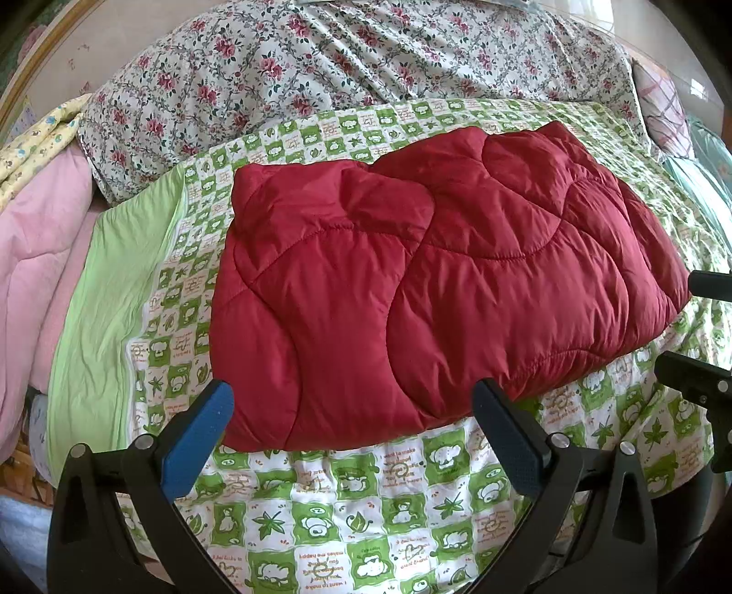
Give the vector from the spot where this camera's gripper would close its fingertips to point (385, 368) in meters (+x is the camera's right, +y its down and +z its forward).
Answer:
(0.020, 0.008, 0.036)

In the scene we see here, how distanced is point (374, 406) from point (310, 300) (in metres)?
0.082

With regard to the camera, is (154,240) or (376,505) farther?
(154,240)

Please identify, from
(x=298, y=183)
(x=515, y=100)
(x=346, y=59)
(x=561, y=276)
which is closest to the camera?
(x=561, y=276)

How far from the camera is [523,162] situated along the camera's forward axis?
0.217 metres

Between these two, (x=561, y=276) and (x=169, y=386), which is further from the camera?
(x=169, y=386)

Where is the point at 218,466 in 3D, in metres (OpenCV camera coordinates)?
(-0.127, 0.159, 0.210)

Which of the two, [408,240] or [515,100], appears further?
[515,100]

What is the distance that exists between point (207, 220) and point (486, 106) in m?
0.619

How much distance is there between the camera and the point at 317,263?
0.671ft

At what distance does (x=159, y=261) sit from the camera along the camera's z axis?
419mm

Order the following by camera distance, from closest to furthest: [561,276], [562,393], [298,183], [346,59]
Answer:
[561,276], [562,393], [298,183], [346,59]

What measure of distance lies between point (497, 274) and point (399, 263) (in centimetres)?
6.8

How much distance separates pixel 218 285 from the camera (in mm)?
227

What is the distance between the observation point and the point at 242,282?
0.722ft

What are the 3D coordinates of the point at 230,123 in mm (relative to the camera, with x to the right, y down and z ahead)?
(-255, -366, 464)

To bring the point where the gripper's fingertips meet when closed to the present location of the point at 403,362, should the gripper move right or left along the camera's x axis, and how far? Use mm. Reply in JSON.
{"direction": "right", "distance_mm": 31}

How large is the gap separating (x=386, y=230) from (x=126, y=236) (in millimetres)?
637

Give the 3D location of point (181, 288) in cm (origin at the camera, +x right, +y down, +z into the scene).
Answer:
(-24.9, -1.5, 35.7)

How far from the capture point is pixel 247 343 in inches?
7.61

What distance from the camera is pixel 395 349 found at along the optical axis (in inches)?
6.65

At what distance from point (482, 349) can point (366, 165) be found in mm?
237

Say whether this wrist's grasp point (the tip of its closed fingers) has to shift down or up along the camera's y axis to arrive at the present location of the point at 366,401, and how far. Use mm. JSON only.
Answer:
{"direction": "down", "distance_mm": 28}

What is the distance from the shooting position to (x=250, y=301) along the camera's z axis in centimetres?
20.9

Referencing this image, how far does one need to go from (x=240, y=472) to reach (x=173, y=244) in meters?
0.424

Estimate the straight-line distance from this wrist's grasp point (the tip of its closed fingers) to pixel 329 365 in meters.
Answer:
0.046

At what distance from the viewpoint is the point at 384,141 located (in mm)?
472
